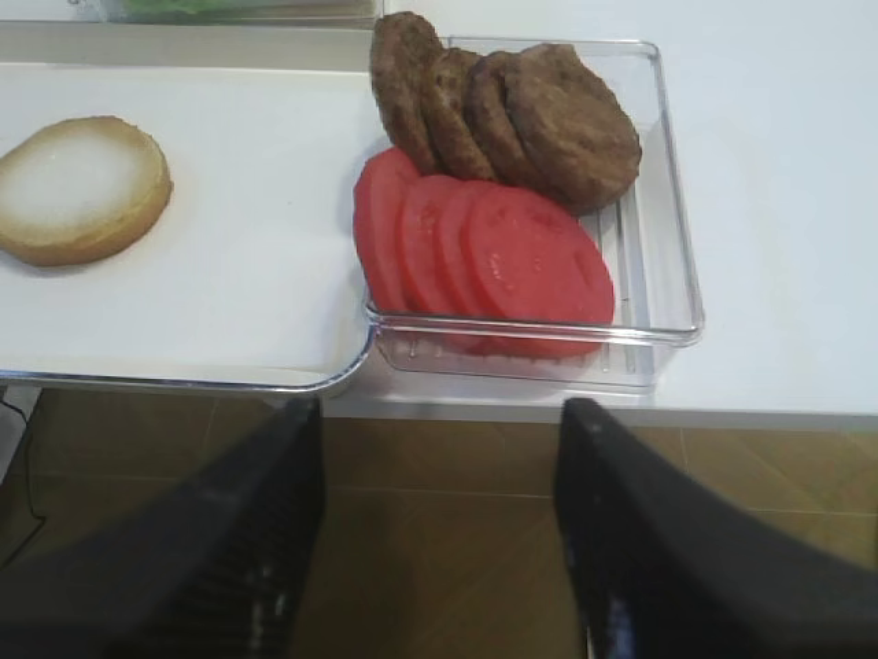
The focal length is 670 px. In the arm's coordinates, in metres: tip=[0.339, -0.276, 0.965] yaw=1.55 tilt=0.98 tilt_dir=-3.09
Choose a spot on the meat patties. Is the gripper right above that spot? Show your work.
Meat patties: at (508, 116)
Going straight down, the gripper lands at: (478, 607)
Offset right in the image ≈ 0.022 m
Offset up in the image ≈ 0.201 m
Image right, in the arm's axes = (cos(yaw), sin(yaw)) = (cos(1.55), sin(1.55)) = (0.021, 1.000)
Image up, in the arm's axes = (-sin(yaw), cos(yaw)) = (-1.000, 0.021)
Move = offset right × image right + offset up × image up = 0.022 × (0.021, 1.000) + 0.201 × (-1.000, 0.021) = (-0.201, 0.026) m
New position = tip + move = (0.339, -0.276) + (-0.201, 0.026) = (0.138, -0.250) m
Distance to move = √((-0.201)² + 0.026²) = 0.203 m
Lined up (within 0.02 m)? 0.203 ≥ 0.02, so no
